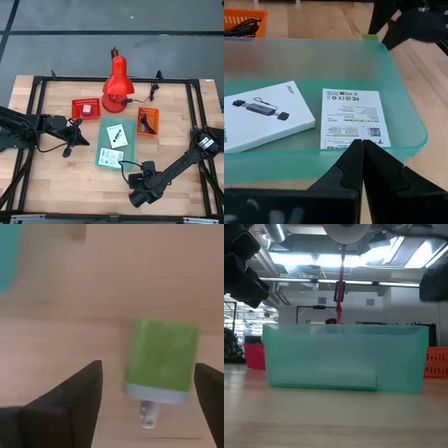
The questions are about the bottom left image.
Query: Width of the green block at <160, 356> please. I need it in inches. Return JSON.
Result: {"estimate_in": 1.4}
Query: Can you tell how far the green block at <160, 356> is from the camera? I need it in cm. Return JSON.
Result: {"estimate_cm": 10.4}
